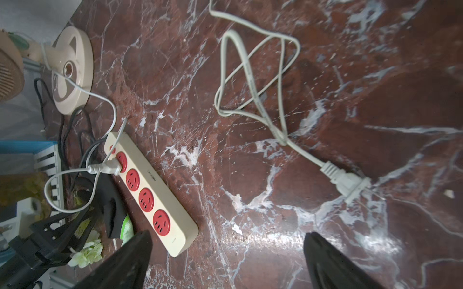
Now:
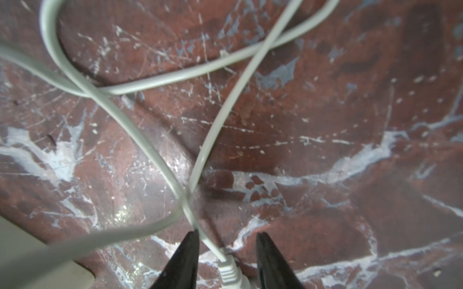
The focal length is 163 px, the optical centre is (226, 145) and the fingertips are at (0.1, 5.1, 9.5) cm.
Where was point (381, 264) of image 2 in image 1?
[381, 190]
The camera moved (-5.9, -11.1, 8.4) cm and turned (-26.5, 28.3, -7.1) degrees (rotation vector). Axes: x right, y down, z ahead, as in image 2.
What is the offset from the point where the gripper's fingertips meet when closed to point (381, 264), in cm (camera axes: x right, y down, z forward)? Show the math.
Same point in image 1: (381, 190)
Lens distortion: small
With the camera's turn undone = (381, 190) rotated by (26.5, -28.3, 7.1) degrees = (267, 120)
Disparity in y = 120 - 264 = -144 px
Pixels from centre = 120 - 145 = -25 px
Depth = (focal length * move down - pixels from centre * move ahead) / disparity = (163 * (-11.1) - (-25) * 8.4) / (-144) = (-1809.3 - (-210)) / (-144) = -1599.3 / (-144) = 11.1 cm
Right of the camera ~ 10.6 cm
Down from the camera ~ 7.6 cm
Offset = (right, down, depth) - fingertips = (10.6, 7.6, 11.1) - (0.1, 5.1, 9.5) = (10.5, 2.5, 1.6) cm
Would closing now pinch that exact spot? no
